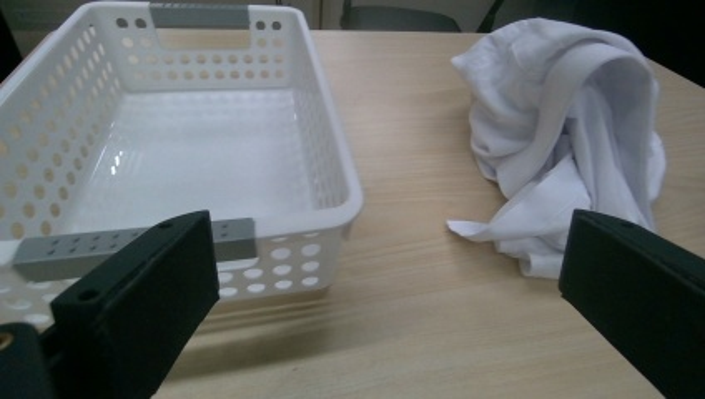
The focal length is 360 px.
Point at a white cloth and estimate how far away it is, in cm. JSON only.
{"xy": [559, 77], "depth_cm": 21.7}
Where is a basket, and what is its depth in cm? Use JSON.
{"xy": [170, 120], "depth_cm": 30.8}
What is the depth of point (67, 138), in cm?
23.2
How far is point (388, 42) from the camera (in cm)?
48.2
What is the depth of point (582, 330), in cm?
20.6
